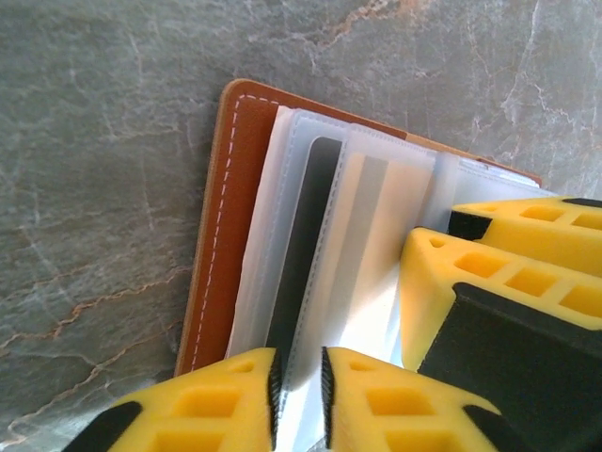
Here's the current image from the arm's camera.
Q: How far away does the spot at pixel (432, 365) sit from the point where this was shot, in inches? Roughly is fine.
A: I'd estimate 4 in.
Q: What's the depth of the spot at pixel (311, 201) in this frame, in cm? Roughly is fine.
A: Around 9 cm.
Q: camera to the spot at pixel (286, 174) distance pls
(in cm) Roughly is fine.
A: The camera is 8 cm from the spot at pixel (286, 174).
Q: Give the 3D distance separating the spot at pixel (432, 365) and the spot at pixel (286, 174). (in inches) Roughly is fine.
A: 2 in
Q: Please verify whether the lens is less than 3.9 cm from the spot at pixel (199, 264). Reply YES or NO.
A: NO
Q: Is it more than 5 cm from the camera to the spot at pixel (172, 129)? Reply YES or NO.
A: YES
